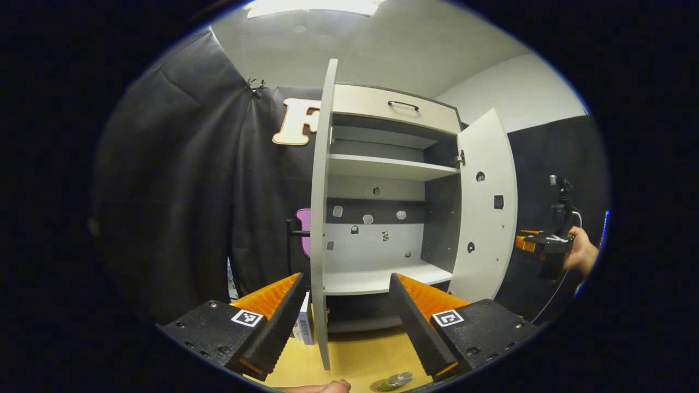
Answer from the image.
Prompt: Distance of the spot at <430, 186> from the lens in cm? Number only.
Response: 70.8

Prompt: Let me know whether the spot at <397, 206> is farther from the camera than 90 centimeters. (yes/no)
Response: No.

Prompt: The spot at <234, 136> to the spot at <353, 87>, how far in cm? Number only.
Response: 55.7

Prompt: What distance is the spot at <234, 293> from the camera at in cm? Number only.
Response: 57.1

